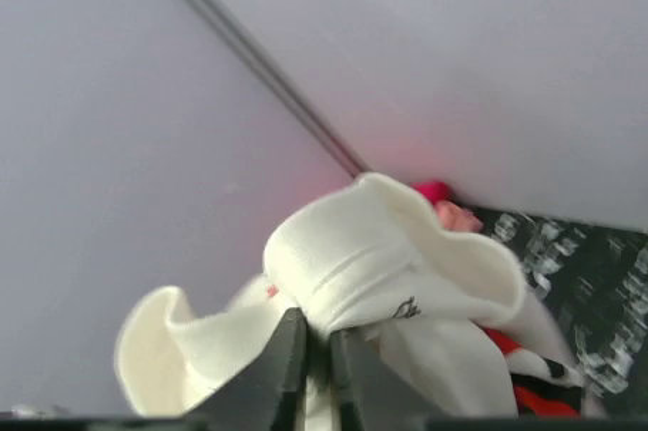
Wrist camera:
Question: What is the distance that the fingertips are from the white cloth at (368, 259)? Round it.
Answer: 0.02 m

